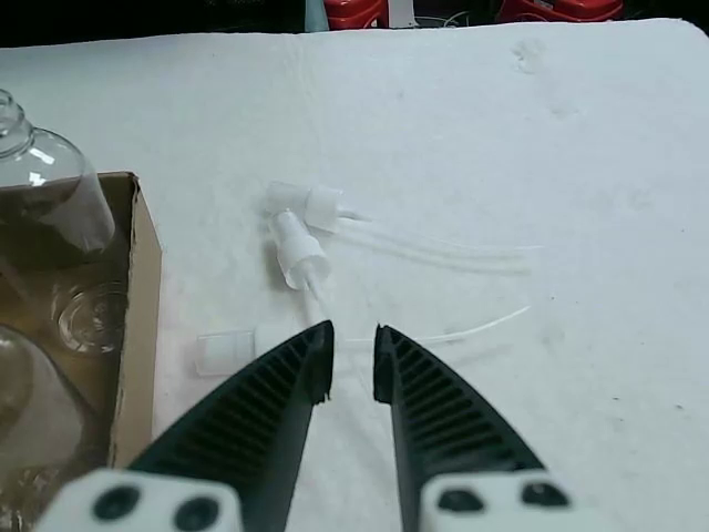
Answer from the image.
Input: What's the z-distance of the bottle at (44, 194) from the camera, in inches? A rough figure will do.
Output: 6 in from the camera.
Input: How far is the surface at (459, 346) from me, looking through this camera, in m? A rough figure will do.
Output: Somewhere near 0.23 m.
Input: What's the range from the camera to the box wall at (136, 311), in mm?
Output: The depth is 187 mm.
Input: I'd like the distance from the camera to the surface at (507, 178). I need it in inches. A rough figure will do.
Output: The surface at (507, 178) sits about 12 in away.
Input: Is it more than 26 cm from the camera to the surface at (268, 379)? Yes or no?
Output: No.
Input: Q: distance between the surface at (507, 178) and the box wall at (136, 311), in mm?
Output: About 226 mm.
